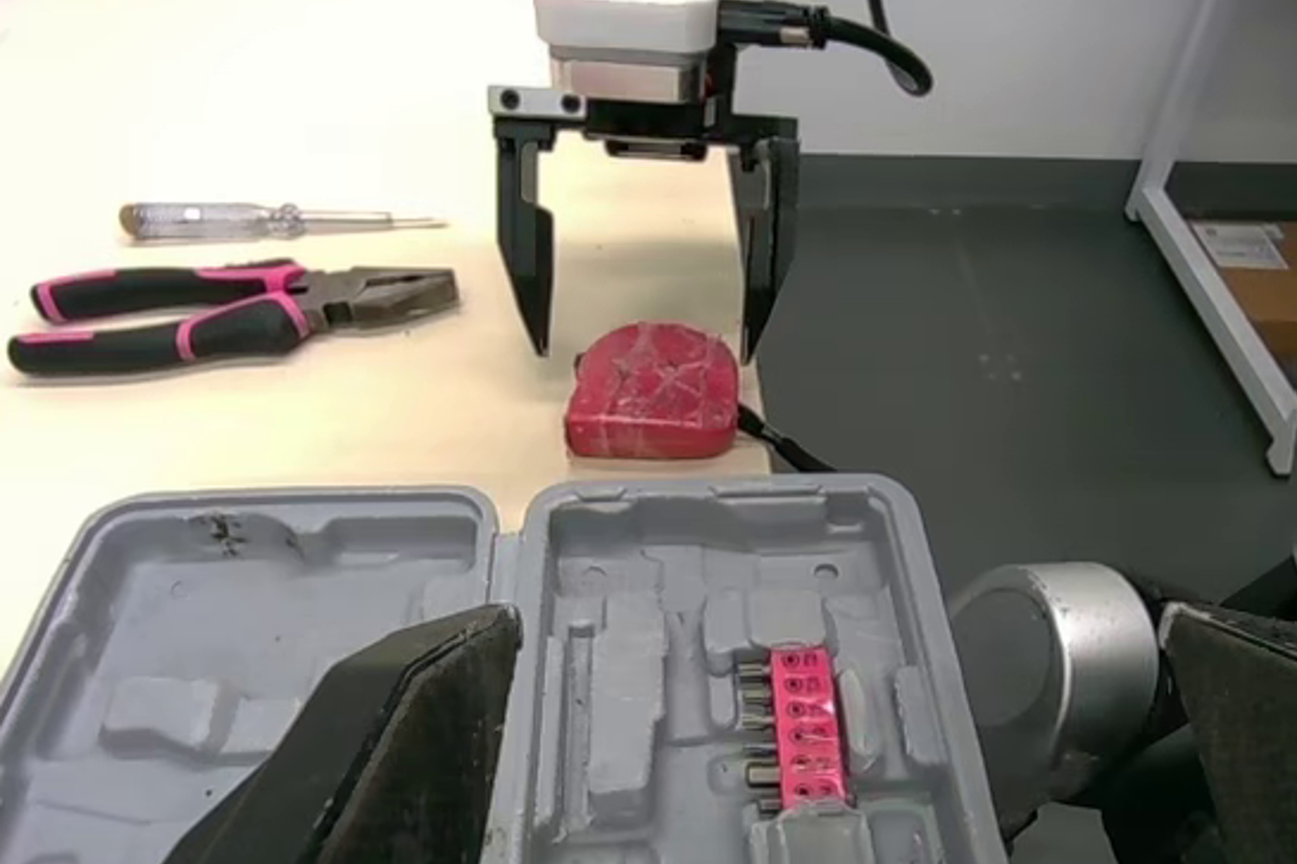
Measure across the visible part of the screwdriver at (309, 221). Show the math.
Physical size ≈ 13.1 cm
Opposite edges: (120, 221), (441, 221)
Size in the image = 441 - 120 = 321 px
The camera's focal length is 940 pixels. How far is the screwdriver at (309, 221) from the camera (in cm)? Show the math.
Distance from the camera = focal length * physical size / size in the image = 940 * 13.1 / 321 = 38.4 cm
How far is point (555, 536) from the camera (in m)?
0.282
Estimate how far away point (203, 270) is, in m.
0.362
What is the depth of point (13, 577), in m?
0.278
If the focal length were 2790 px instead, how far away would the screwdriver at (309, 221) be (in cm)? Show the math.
Distance from the camera = focal length * physical size / size in the image = 2790 * 13.1 / 321 = 113.9 cm
